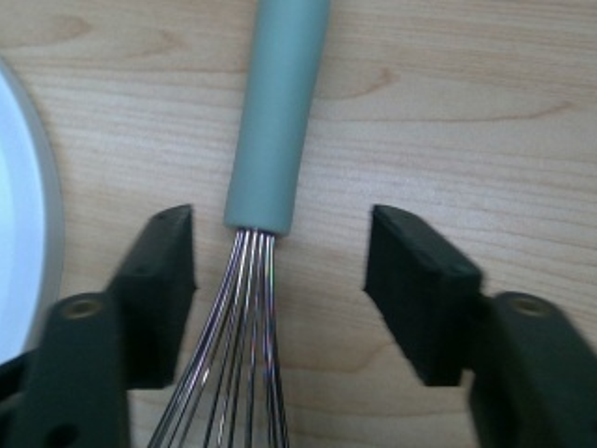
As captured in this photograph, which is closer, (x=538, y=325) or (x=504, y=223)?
(x=538, y=325)

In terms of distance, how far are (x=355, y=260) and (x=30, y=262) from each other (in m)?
0.11

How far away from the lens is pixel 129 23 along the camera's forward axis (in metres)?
0.15

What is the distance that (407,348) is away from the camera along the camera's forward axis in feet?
0.28

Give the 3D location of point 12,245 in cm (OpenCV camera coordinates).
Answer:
(-10.0, 0.8, 13.2)

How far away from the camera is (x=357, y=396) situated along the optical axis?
5.71 inches

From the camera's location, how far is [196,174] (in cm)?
14.8

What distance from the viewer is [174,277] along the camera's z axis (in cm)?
7.9

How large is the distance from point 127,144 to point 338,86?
0.269 feet

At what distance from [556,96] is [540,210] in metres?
0.04

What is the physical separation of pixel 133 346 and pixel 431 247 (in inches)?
2.37

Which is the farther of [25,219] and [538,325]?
[25,219]

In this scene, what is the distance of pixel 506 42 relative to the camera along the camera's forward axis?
158 millimetres

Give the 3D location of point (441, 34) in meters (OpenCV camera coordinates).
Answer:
(0.053, -0.071, 0.157)

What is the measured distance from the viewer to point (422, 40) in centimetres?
15.6

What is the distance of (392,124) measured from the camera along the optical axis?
0.15 metres

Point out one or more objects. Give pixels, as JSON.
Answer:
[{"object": "teal-handled wire whisk", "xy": [271, 120]}]

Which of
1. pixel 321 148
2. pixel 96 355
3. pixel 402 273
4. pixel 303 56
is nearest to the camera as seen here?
pixel 96 355
